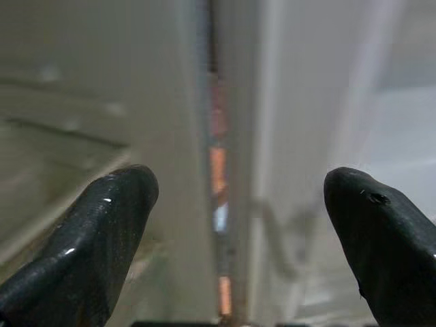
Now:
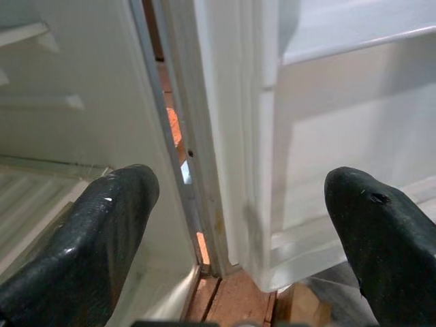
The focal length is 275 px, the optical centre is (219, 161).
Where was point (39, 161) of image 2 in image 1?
hidden
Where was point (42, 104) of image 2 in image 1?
hidden
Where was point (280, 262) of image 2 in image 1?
out of view
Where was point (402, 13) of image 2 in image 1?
hidden
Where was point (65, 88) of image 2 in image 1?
hidden
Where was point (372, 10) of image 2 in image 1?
hidden
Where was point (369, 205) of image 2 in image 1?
on the gripper
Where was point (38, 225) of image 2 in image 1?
hidden
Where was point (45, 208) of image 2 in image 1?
hidden
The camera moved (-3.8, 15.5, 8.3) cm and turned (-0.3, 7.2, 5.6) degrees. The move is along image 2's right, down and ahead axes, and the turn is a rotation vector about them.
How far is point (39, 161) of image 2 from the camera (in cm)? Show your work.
Same point in image 1: hidden, so can't triangulate
Depth by eye: about 36.8 cm
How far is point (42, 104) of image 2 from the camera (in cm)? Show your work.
Same point in image 1: hidden, so can't triangulate
Depth by eye: about 31.4 cm
